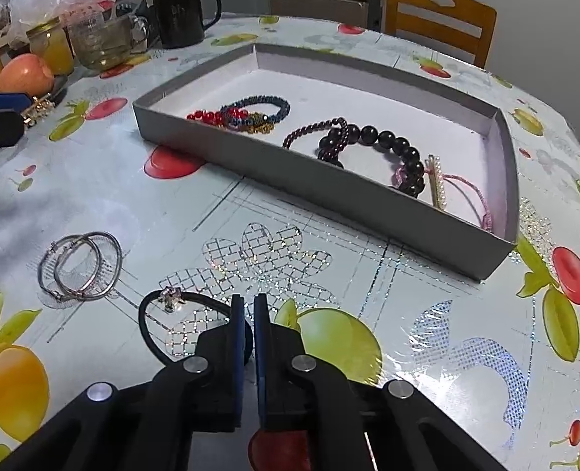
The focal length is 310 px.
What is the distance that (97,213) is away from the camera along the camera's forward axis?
7.19 inches

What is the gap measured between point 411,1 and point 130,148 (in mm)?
1123

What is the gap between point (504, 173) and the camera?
0.615ft

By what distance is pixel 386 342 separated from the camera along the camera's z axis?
0.450ft

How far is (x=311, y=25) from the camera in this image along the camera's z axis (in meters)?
0.505

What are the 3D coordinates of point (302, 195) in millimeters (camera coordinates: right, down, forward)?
(8, -25, 192)

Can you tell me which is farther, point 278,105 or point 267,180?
point 278,105

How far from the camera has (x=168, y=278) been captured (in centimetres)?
15.4

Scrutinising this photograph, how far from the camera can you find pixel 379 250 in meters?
0.172

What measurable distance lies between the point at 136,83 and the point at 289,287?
0.349 metres

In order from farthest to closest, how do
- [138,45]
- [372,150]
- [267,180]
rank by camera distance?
1. [138,45]
2. [372,150]
3. [267,180]

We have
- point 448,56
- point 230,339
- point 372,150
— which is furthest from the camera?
point 448,56

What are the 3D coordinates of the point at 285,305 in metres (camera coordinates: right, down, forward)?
(-0.002, 0.034, 0.149)

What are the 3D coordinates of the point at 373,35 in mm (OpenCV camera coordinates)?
(176, -383, 487)

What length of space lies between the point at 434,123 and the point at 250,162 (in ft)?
0.640

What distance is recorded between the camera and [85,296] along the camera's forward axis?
0.142 m

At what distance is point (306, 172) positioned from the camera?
0.568ft

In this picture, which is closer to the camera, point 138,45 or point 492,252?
point 492,252

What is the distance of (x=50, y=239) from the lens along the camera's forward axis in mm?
166

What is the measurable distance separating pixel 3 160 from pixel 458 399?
0.461 m

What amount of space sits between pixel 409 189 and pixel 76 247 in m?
0.215

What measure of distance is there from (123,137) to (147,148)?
0.138 ft

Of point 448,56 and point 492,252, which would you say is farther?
point 448,56
